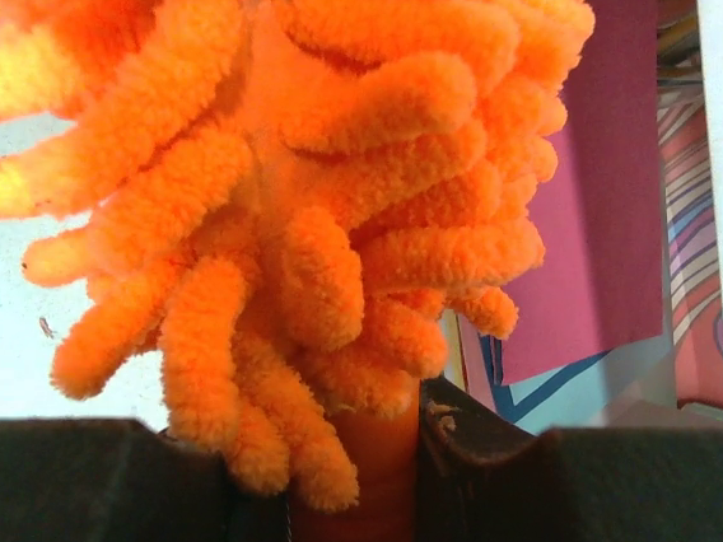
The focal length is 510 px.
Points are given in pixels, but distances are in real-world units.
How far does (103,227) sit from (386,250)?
0.120 feet

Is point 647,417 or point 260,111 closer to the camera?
point 260,111

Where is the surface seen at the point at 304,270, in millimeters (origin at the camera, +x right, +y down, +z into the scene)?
(-7, 0, 66)

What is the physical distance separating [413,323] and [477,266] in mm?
12

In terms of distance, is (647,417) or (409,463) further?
(647,417)

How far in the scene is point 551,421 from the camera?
0.886 ft

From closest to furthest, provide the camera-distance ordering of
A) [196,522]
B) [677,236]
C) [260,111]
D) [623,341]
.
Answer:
[196,522] < [260,111] < [623,341] < [677,236]

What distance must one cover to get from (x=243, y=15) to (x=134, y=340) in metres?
0.04

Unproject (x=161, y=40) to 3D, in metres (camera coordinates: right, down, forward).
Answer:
(-0.024, -0.028, 0.061)

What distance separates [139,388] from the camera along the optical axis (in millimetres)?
278

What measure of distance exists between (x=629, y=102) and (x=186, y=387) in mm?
310

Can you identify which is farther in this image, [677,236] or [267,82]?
[677,236]

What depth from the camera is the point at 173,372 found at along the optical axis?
0.06 metres

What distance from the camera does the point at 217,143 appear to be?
0.07 m

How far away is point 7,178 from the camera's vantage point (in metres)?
0.06

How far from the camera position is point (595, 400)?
29.0cm

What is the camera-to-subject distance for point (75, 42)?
0.06m

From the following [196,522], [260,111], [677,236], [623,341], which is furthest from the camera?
[677,236]

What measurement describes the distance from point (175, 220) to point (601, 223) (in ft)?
0.88

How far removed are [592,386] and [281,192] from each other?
27.2cm

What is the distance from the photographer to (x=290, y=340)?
72 millimetres

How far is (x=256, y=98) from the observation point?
0.07 meters

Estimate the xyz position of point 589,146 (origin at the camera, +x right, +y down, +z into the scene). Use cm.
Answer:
(12.2, -6.6, 27.1)
